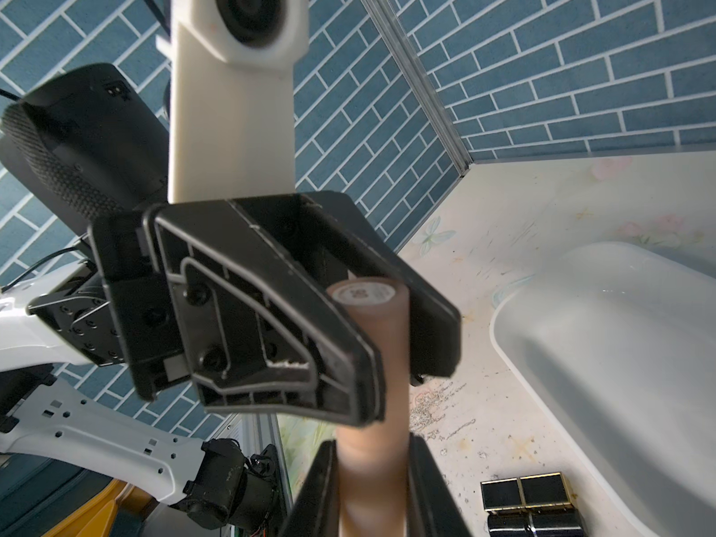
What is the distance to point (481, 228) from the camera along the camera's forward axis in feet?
1.883

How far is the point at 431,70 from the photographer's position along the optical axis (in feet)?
2.239

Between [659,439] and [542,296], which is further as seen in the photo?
[542,296]

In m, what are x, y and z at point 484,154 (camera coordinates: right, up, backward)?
(0.313, 0.261, -0.746)

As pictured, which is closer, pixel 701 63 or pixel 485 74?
pixel 701 63

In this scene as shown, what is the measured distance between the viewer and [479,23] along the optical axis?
52.3cm

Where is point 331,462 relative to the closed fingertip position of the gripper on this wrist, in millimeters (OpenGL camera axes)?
(-10, 5, 13)

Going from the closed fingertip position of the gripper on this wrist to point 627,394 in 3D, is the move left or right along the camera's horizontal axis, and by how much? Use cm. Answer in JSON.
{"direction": "right", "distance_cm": 24.8}

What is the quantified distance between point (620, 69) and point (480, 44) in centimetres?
22.6

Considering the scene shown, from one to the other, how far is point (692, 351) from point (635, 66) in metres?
0.365

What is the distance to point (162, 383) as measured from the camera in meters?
0.109

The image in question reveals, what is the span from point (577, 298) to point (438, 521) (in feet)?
1.218

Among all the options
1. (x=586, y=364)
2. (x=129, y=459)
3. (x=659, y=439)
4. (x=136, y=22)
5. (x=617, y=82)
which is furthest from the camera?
(x=136, y=22)

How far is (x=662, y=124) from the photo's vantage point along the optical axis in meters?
0.429

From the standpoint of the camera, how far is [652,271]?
1.011ft

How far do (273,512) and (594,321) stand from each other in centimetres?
49.5

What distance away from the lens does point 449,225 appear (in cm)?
64.8

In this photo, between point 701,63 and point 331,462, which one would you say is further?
point 701,63

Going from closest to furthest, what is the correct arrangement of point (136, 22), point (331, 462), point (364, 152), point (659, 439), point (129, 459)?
1. point (331, 462)
2. point (659, 439)
3. point (129, 459)
4. point (136, 22)
5. point (364, 152)

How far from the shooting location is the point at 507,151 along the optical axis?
684 millimetres

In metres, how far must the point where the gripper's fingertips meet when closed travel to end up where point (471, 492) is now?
0.290

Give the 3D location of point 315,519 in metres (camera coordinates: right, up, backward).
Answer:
(-0.009, -0.049, -0.062)

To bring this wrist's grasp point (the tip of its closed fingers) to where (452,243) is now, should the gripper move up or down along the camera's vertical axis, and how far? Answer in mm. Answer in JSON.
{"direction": "up", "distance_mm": 99}

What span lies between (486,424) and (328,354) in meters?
0.341

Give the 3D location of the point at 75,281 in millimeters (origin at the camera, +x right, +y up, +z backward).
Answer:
(-197, -9, -215)

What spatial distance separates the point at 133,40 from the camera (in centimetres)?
51.6
